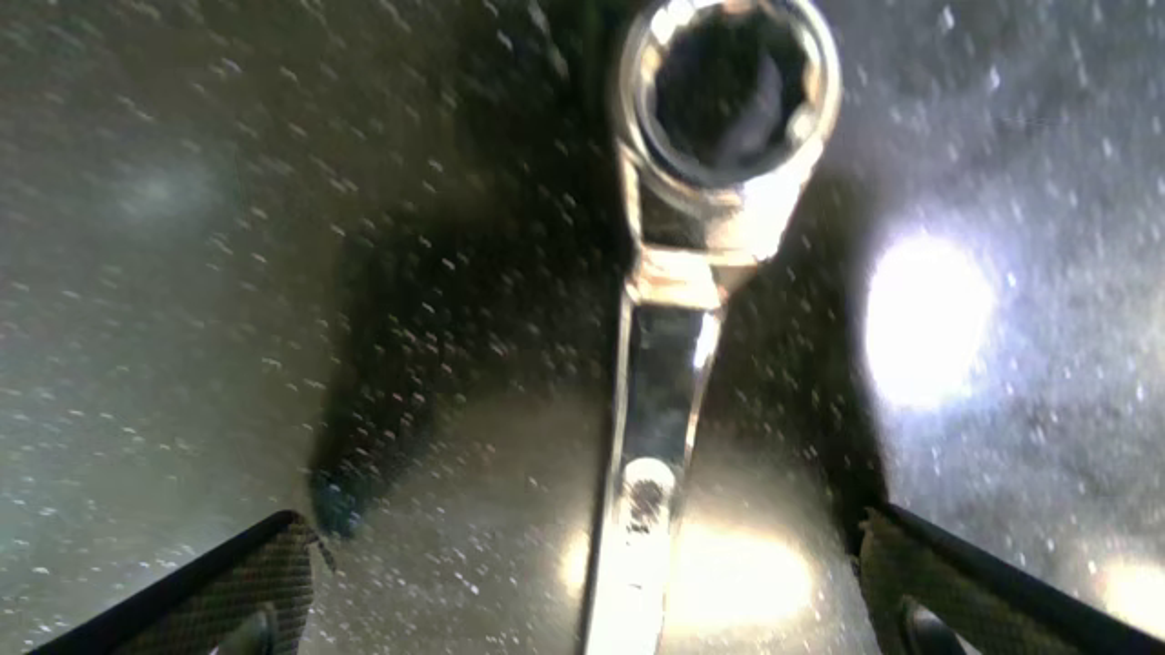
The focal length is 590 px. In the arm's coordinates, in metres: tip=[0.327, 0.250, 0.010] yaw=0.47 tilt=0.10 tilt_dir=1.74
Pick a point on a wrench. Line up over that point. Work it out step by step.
Wrench: pixel (659, 410)
Spot straight below the gripper: (571, 538)
Gap right in the image ≈ 0.013 m
Gap up in the image ≈ 0.026 m
Image right, in the arm's axes = (cos(yaw), sin(yaw)) = (cos(0.47), sin(0.47)) = (0.892, 0.453)
Image up, in the arm's axes = (-sin(yaw), cos(yaw)) = (-0.453, 0.892)
Move = gap right * image right + gap up * image up = 0.013 * (0.892, 0.453) + 0.026 * (-0.453, 0.892) = (0.000, 0.029) m
New position = tip + move = (0.327, 0.250) + (0.000, 0.029) = (0.327, 0.279) m
Distance to move = sqrt(0.000^2 + 0.029^2) = 0.029 m
Lined up already (within 0.02 m)? 0.029 >= 0.02, so no
